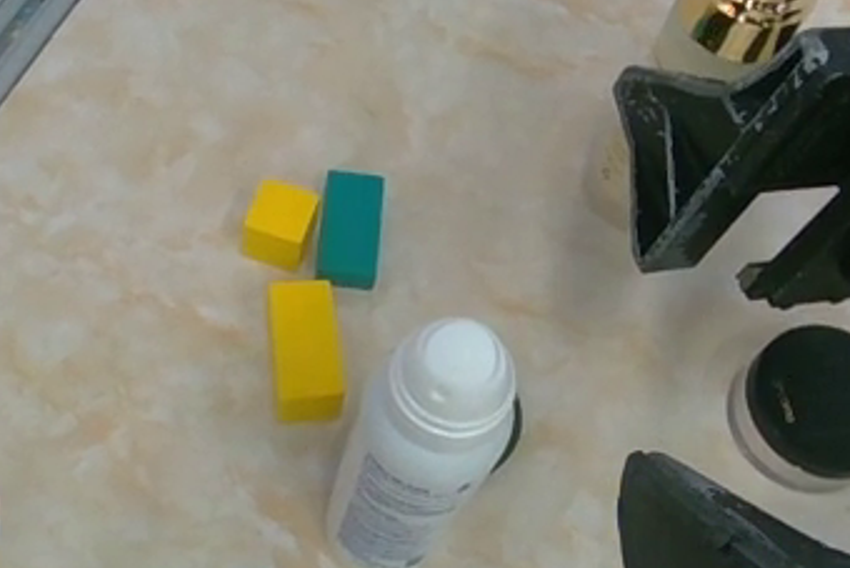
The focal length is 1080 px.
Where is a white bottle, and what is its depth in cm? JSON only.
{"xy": [438, 404], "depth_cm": 27.4}
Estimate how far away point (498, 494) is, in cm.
42.1
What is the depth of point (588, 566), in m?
0.411
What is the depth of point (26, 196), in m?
0.466
